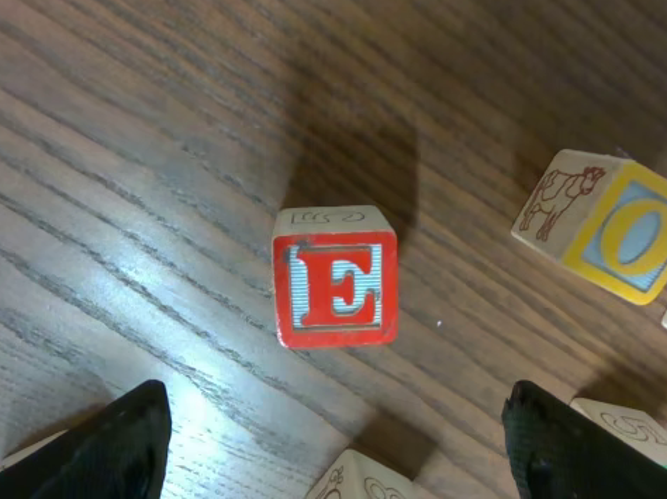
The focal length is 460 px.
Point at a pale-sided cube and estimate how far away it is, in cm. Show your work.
Position in the image: (610, 218)
Endpoints: (581, 276), (644, 167)
Span in pixels = sqrt((644 - 581)^2 + (276 - 167)^2) = 126 px
True span ≈ 2.9 cm
Distance from the camera = focal length * true span / span in pixels = 460 * 2.9 / 126 = 10.6 cm
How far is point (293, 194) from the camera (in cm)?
13.5
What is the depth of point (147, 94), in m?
0.125
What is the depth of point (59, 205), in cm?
13.3
